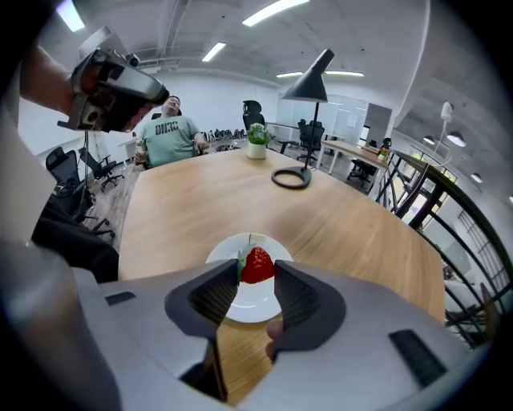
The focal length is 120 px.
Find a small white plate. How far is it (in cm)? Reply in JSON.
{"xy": [255, 303], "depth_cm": 14.8}
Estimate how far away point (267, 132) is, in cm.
54.3
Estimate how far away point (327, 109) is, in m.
3.683
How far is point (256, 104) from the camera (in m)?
1.135
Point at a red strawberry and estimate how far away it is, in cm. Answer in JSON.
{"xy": [259, 269], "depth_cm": 8.4}
